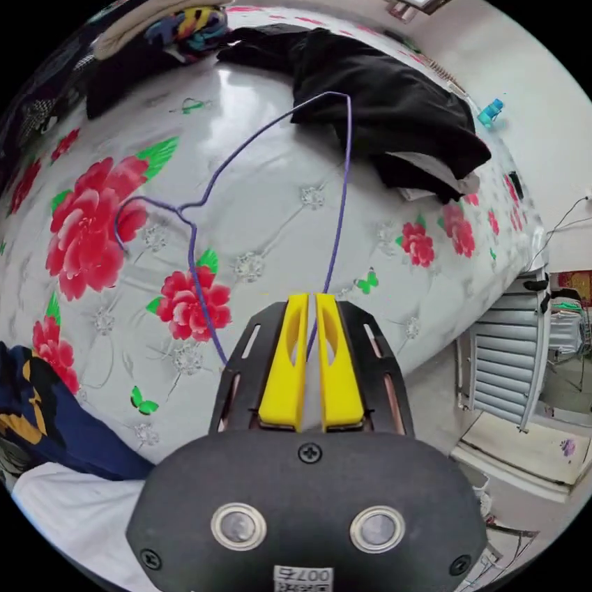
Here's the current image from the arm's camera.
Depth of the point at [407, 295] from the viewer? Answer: 28.6 cm
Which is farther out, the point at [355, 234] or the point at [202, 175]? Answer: The point at [355, 234]
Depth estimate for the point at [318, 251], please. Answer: 24.3 cm
